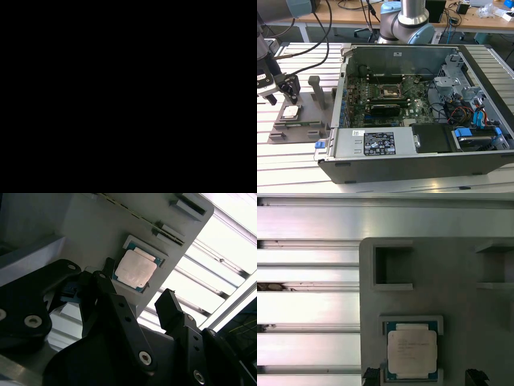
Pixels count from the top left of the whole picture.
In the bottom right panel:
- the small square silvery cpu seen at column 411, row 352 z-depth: 20.3 centimeters.
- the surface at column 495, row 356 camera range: 21.3 centimeters.
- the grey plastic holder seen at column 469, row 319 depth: 21.3 centimeters.
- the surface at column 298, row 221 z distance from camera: 22.7 centimeters.
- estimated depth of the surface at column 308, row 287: 23.1 centimeters.
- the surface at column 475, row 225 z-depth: 21.4 centimeters.
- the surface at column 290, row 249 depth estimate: 22.9 centimeters.
